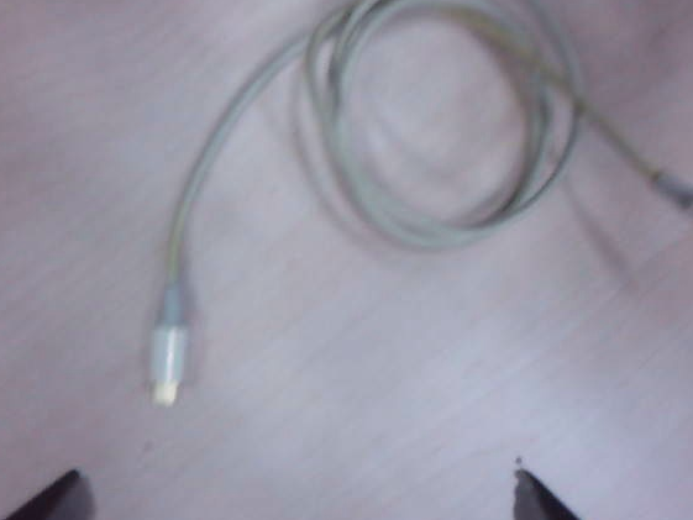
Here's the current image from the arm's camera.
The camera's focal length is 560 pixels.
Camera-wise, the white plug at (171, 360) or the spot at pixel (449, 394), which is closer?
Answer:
Should be the white plug at (171, 360).
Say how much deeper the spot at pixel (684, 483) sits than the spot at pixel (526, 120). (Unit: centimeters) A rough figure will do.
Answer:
Roughly 4 cm.
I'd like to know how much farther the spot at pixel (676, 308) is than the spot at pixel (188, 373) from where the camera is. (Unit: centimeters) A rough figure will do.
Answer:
Around 4 cm, I think.
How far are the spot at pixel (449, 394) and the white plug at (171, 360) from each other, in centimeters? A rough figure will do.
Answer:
About 10 cm, straight-line.
